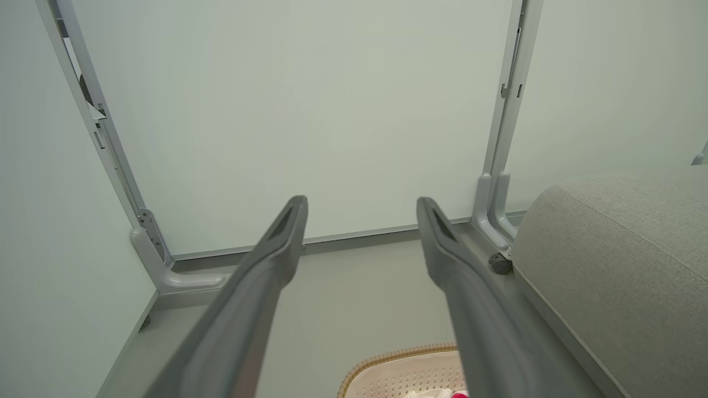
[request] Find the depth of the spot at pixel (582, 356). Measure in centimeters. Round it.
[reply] around 48 cm
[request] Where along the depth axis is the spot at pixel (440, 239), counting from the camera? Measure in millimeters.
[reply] around 84 mm
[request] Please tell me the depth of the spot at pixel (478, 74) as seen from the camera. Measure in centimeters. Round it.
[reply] around 70 cm
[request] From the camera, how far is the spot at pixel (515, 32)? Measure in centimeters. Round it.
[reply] around 67 cm
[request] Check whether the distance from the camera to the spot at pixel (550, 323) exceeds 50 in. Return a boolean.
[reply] false
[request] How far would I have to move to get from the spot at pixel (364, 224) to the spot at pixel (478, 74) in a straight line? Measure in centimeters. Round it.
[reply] around 52 cm
